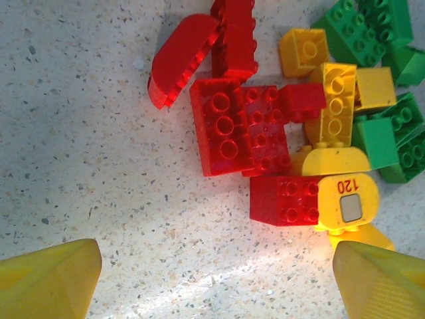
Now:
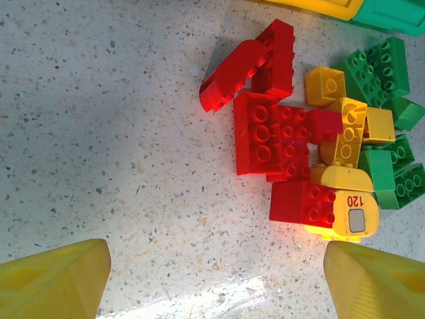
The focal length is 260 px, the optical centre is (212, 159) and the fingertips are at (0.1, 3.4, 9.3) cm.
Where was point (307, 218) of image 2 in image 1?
[284, 220]
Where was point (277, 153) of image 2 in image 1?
[246, 145]
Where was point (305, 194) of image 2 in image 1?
[280, 191]
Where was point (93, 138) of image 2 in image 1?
[28, 165]
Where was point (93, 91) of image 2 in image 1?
[19, 110]
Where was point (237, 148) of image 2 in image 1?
[199, 146]
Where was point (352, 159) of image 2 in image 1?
[343, 134]
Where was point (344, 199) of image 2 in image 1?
[333, 186]
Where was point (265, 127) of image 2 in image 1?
[227, 117]
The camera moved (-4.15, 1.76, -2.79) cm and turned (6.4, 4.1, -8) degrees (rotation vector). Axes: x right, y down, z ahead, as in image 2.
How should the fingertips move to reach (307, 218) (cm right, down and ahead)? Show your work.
In image 1: (284, 220)
Lens distortion: small
Without the rotation = (284, 220) rotated by (-6.4, -4.1, 8) degrees = (255, 259)
Shift in x = 255 - 307 = -52 px
Pixels from centre = 255 - 212 = 43 px
Depth = (focal length * move right - pixels from centre * move ahead) / shift = (260 * (-4.15) - 43 * (-2.79)) / (-52) = (-1079 - (-119.97)) / (-52) = -959.03 / (-52) = 18.4 cm
Right of the camera = (x - centre x) * depth / focal length = (307 - 212) * 18.4 / 260 = 6.7 cm
Down from the camera = (y - centre y) * depth / focal length = (218 - 159) * 18.4 / 260 = 4.2 cm
From the fingertips = (right, down, depth) - fingertips = (6.7, 4.2, 18.4) - (0.1, 3.4, 9.3) = (6.6, 0.8, 9.1) cm
Between the fingers? no
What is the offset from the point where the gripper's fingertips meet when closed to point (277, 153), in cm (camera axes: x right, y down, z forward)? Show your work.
In image 1: (246, 145)
Lens distortion: small
Without the rotation = (246, 145) rotated by (-6.4, -4.1, 8) degrees = (227, 178)
Shift in x = 227 - 277 = -50 px
Pixels from centre = 227 - 212 = 15 px
Depth = (focal length * move right - pixels from centre * move ahead) / shift = (260 * (-4.15) - 15 * (-2.79)) / (-50) = (-1079 - (-41.85)) / (-50) = -1037.15 / (-50) = 20.7 cm
Right of the camera = (x - centre x) * depth / focal length = (277 - 212) * 20.7 / 260 = 5.2 cm
Down from the camera = (y - centre y) * depth / focal length = (153 - 159) * 20.7 / 260 = -0.5 cm
From the fingertips = (right, down, depth) - fingertips = (5.2, -0.5, 20.7) - (0.1, 3.4, 9.3) = (5.1, -3.9, 11.4) cm
Between the fingers? no
